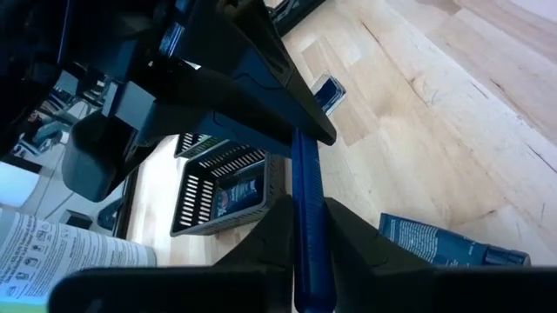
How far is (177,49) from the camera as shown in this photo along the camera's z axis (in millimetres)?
94

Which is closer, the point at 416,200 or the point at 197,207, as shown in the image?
the point at 416,200

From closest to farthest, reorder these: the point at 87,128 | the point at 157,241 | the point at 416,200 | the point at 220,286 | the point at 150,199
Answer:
the point at 220,286 < the point at 87,128 < the point at 416,200 < the point at 157,241 < the point at 150,199

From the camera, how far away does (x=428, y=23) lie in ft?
1.055

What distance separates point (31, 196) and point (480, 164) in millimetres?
4213

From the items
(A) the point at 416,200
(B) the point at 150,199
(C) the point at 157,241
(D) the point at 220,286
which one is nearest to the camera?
(D) the point at 220,286

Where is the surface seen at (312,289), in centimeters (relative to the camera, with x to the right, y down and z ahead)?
(0.8, 3.5, 7.4)

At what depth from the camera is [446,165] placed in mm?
238

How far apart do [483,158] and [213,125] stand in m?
0.216

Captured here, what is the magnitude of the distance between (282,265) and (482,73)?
0.944 feet

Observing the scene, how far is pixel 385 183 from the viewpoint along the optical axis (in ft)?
0.868

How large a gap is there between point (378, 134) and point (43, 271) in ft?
1.328

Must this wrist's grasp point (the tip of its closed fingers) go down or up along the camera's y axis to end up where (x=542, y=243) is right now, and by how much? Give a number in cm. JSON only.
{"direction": "down", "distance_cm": 3.6}

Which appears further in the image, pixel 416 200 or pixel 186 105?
pixel 416 200

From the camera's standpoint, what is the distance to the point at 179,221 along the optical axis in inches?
14.22

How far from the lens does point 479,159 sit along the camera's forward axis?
0.738ft

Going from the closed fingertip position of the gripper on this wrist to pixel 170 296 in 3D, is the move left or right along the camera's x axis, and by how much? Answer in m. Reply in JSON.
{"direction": "left", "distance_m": 0.024}

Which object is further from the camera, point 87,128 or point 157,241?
point 157,241

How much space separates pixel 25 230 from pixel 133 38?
35.2 cm

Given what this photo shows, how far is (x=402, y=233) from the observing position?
0.227 metres

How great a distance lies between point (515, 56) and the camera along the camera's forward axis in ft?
0.803

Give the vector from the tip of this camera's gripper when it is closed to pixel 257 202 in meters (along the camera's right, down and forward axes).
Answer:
(-0.038, 0.031, 0.223)

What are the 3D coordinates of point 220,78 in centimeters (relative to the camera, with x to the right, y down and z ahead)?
(-3.0, -4.1, 14.2)

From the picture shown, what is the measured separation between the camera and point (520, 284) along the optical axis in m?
0.035

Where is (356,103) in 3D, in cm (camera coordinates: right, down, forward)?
(8.9, -6.7, 33.3)

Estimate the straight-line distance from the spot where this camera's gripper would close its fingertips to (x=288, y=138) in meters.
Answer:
0.040

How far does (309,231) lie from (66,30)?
106 mm
